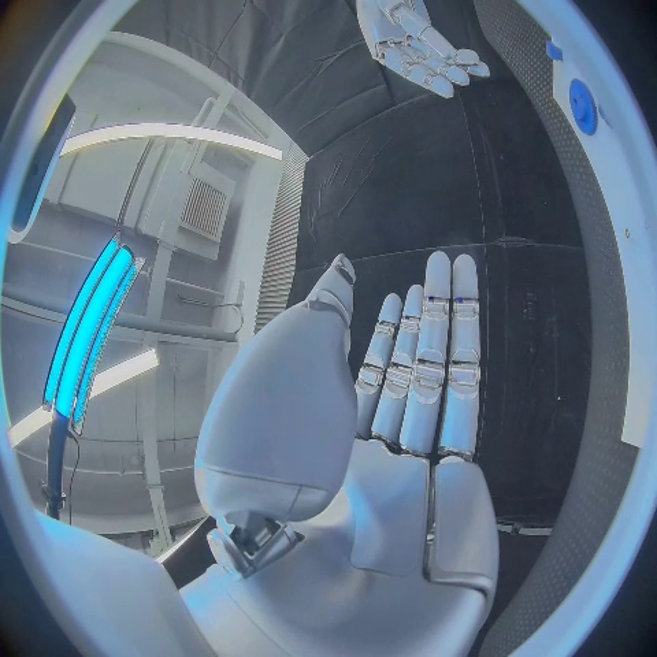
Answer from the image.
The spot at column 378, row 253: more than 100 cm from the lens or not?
No
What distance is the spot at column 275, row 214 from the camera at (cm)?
140.3 cm
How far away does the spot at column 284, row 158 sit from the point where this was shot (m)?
1.462 m
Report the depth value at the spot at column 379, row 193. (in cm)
78.1 cm
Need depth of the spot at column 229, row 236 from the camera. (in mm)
1958 mm
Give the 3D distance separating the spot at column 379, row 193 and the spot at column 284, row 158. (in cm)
125.8 cm
